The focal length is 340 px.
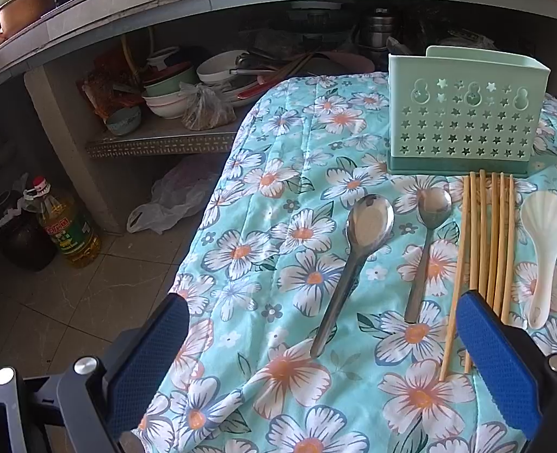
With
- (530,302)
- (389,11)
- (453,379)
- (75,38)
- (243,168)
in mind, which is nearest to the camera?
(453,379)

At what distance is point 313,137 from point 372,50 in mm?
612

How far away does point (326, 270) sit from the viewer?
0.301 m

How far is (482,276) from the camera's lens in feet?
0.847

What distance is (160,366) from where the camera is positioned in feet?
0.305

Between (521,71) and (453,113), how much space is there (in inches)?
3.75

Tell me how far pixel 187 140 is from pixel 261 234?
56.9cm

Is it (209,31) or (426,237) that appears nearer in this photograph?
(426,237)

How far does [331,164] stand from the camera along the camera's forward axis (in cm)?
39.4

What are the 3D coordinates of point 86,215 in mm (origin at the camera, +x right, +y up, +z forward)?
(-733, 29, 1117)

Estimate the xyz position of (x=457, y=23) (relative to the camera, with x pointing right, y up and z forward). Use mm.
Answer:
(537, 627, 781)

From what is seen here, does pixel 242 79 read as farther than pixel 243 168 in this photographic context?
Yes

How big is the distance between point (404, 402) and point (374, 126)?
1.210ft

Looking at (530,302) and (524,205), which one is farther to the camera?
(524,205)

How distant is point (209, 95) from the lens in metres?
0.774

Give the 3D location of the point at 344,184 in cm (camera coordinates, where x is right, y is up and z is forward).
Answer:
(7.5, 4.8, 37.6)

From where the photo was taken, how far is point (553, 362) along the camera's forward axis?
2.33 inches

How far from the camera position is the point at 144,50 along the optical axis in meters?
1.083

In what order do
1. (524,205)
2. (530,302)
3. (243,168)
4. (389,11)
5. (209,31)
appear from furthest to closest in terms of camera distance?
(209,31) > (389,11) > (243,168) > (524,205) > (530,302)

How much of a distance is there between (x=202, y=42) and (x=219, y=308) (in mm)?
1130

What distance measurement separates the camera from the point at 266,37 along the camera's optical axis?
0.867 meters

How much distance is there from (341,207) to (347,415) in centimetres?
21.5

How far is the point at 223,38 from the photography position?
105.4 centimetres
